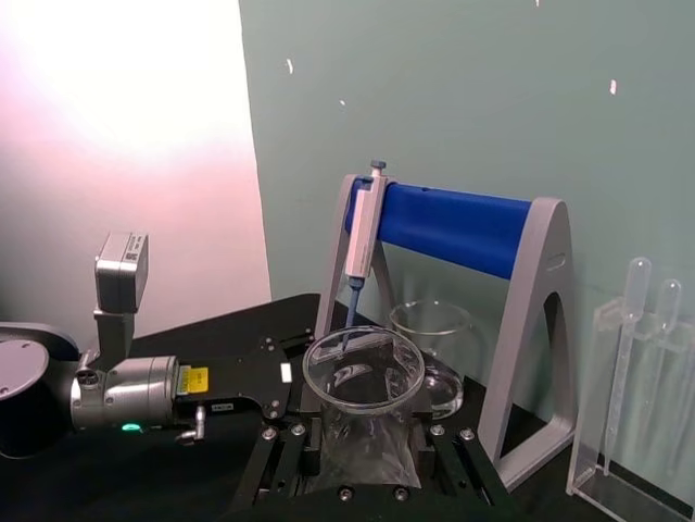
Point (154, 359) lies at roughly 0.36 meters from the camera.
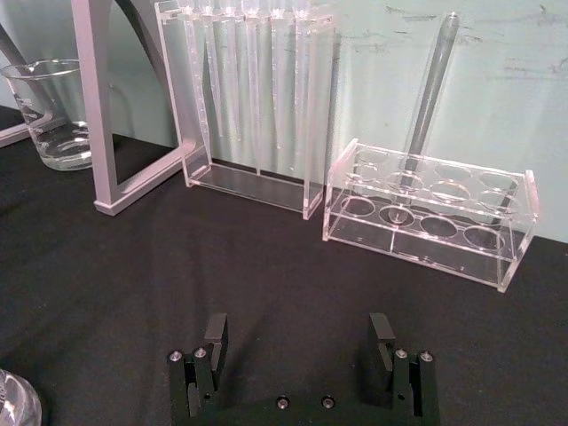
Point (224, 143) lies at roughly 0.45 meters from the camera.
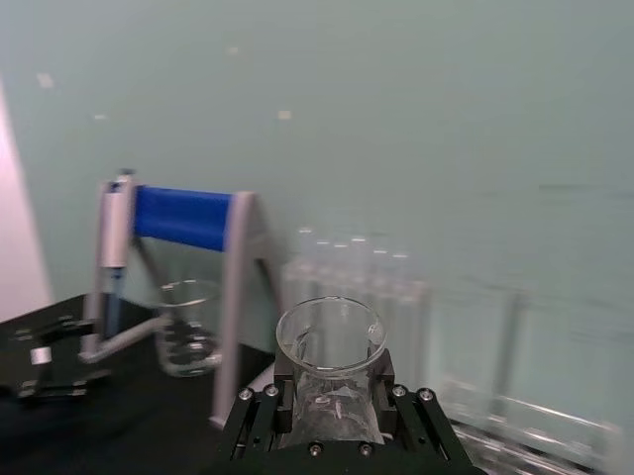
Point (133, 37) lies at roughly 0.60 meters from the camera.
